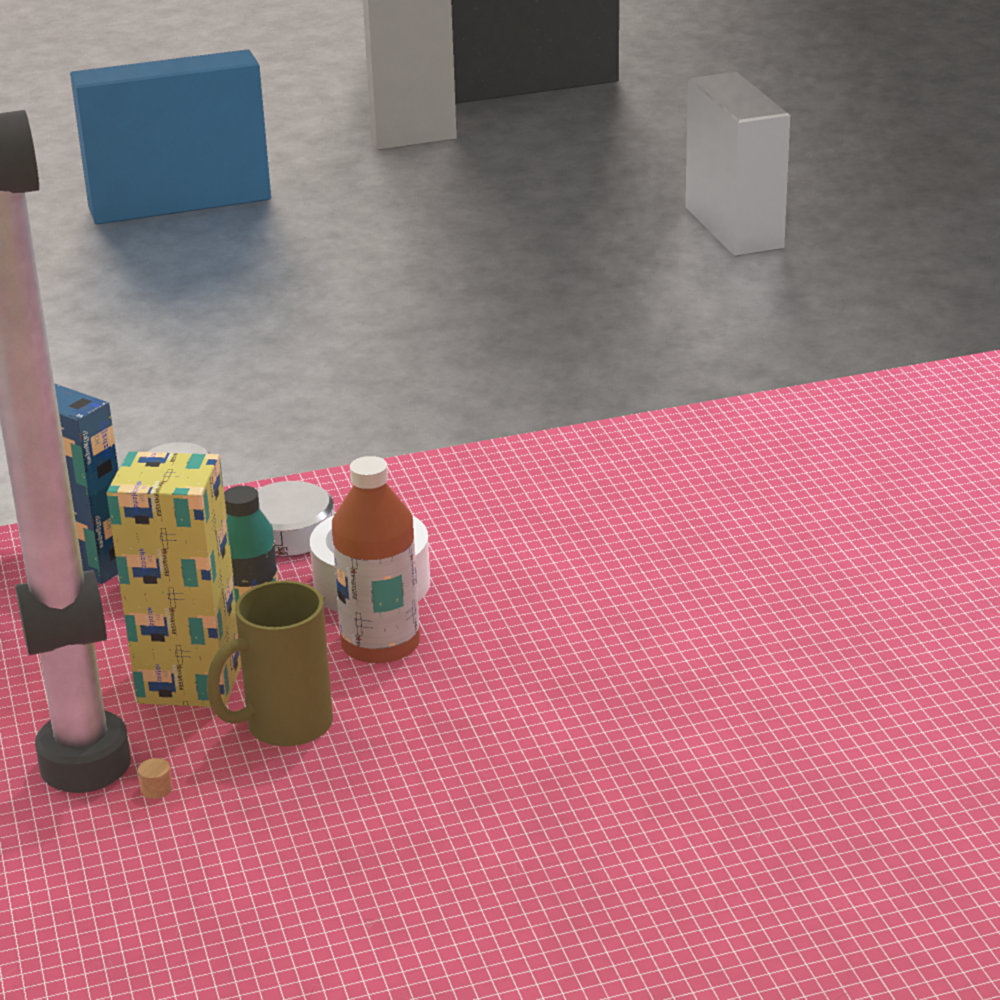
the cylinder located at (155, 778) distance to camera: 1.6 m
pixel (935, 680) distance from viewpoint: 1.7 m
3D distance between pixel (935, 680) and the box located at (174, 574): 0.6 m
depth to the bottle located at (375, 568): 1.7 m
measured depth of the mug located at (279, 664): 1.6 m
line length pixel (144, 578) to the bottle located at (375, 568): 0.2 m
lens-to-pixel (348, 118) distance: 4.6 m
